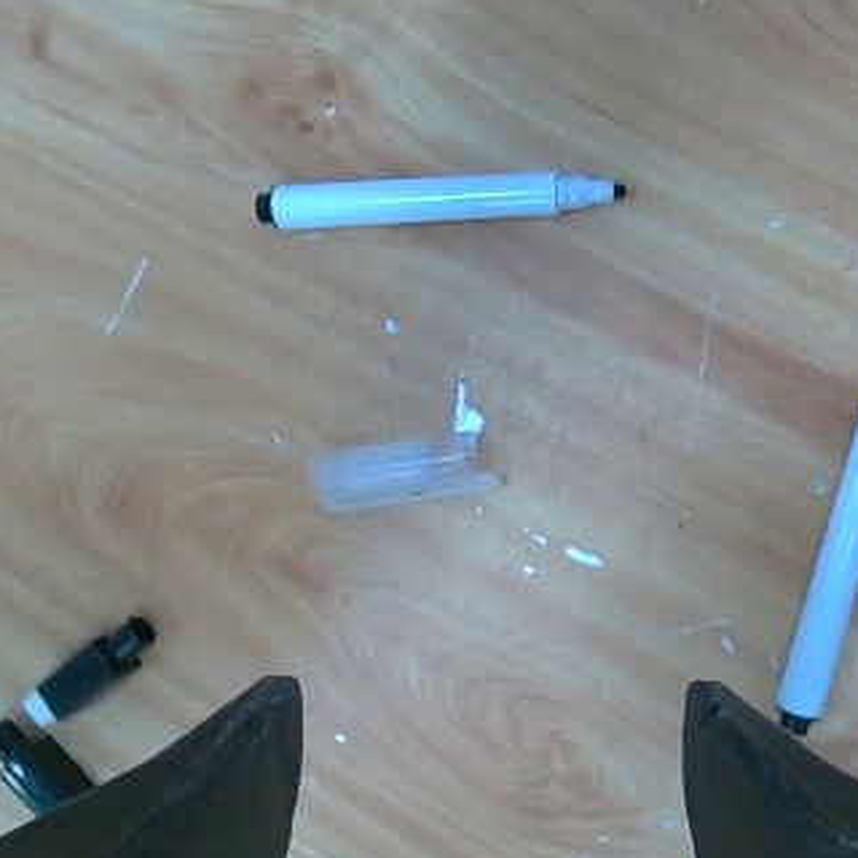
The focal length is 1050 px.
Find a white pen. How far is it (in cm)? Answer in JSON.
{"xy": [384, 202], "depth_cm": 23.3}
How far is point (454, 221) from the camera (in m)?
0.234
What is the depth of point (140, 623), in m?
0.268
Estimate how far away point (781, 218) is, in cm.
22.0
